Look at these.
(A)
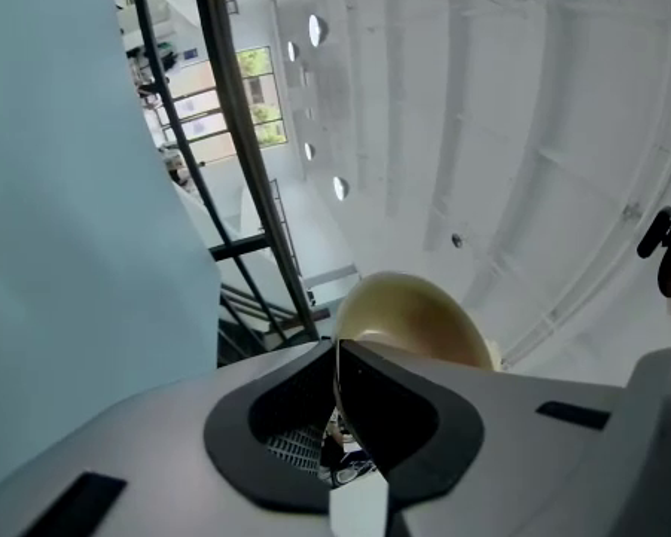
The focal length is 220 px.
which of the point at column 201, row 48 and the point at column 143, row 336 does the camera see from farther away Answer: point at column 201, row 48
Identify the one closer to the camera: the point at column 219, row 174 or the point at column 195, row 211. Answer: point at column 195, row 211
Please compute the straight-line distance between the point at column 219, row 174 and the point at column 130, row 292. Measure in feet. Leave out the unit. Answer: 25
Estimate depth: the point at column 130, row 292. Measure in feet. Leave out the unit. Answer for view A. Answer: 1
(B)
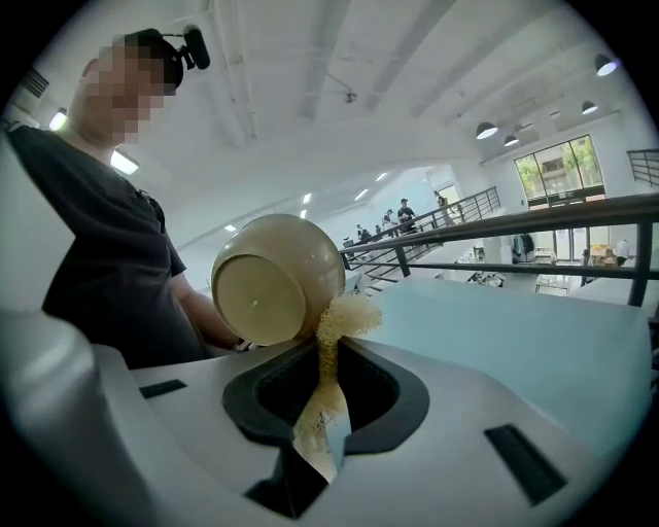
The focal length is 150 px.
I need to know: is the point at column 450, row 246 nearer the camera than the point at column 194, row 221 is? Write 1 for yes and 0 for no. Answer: 0
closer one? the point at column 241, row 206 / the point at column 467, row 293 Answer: point at column 467, row 293
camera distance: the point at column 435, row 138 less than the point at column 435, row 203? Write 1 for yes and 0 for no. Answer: 1
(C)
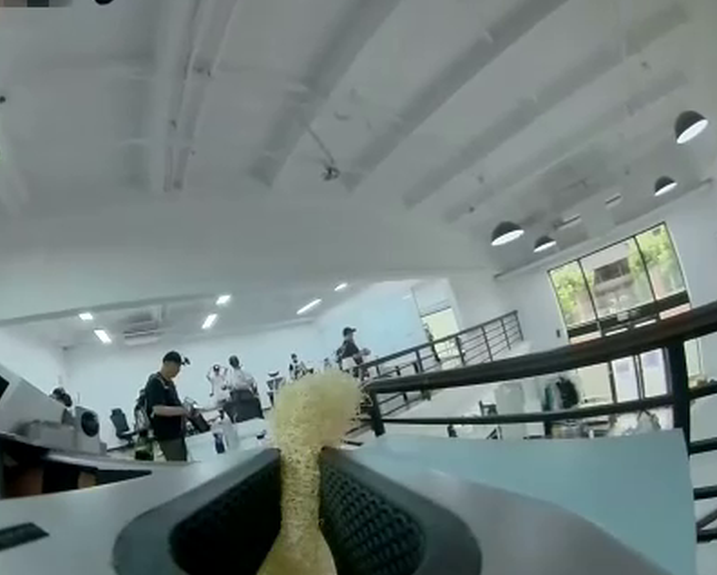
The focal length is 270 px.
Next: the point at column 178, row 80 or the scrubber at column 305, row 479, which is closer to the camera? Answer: scrubber at column 305, row 479
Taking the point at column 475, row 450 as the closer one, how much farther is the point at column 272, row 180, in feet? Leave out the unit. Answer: 8
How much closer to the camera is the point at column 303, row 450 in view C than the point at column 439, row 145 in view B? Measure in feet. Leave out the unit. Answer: 10
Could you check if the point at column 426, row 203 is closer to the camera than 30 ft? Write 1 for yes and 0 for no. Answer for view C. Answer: 1
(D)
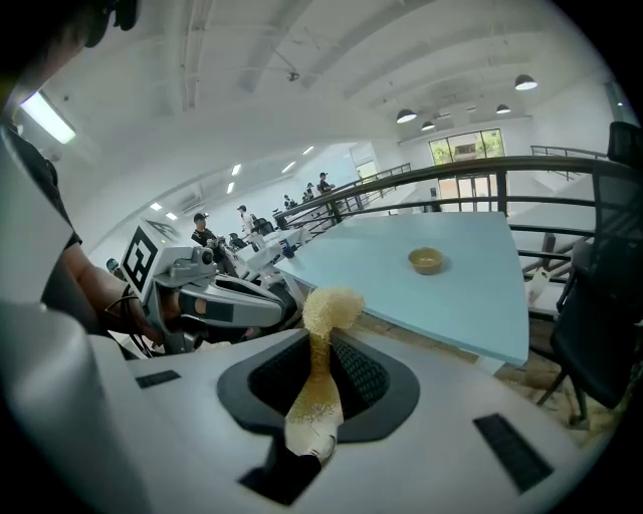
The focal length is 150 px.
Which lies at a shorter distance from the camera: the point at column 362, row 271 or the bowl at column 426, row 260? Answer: bowl at column 426, row 260
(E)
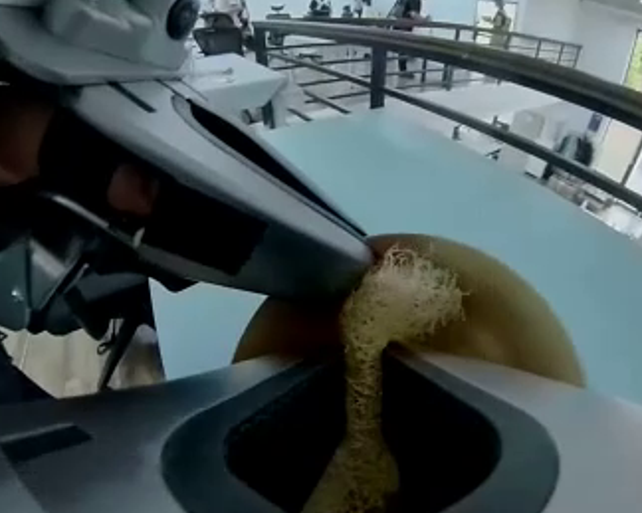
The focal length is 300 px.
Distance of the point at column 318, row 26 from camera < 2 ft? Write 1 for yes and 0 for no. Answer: 0
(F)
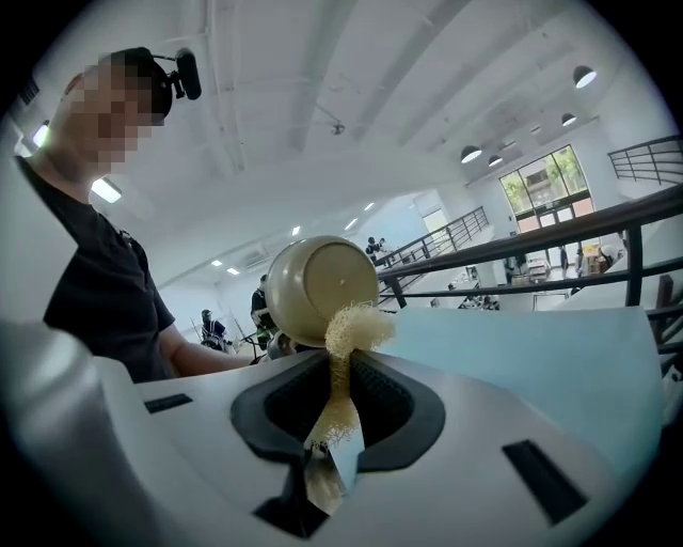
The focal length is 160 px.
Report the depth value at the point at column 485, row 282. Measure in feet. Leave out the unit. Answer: 16
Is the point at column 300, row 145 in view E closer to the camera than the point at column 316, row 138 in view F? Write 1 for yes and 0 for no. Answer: 1
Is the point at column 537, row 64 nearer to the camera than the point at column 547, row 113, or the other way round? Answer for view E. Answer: point at column 537, row 64
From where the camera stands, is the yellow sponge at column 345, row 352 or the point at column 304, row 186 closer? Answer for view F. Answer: yellow sponge at column 345, row 352
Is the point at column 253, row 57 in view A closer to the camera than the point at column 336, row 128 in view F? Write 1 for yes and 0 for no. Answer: 0
